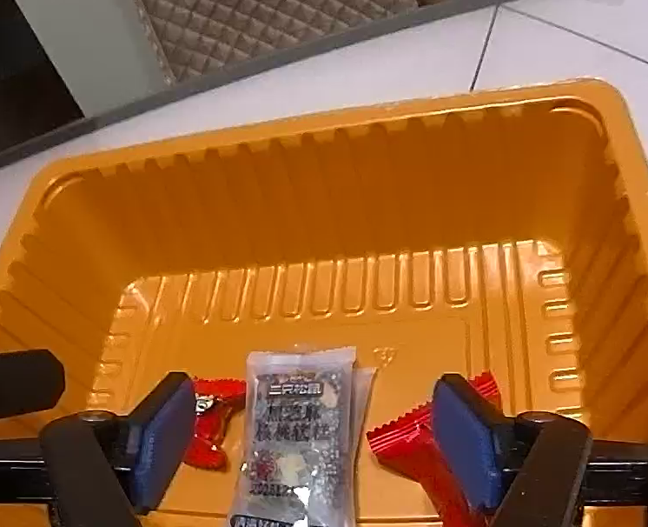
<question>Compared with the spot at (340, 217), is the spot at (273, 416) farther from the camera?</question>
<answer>nope</answer>
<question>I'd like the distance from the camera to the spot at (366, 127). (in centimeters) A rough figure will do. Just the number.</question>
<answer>26</answer>
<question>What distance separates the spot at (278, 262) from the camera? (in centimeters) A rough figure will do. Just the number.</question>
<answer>31</answer>
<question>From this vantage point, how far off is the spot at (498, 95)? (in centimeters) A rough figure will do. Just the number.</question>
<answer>25</answer>
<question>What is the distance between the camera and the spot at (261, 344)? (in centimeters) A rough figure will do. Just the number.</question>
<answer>29</answer>
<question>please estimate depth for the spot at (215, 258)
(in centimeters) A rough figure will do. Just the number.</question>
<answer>32</answer>
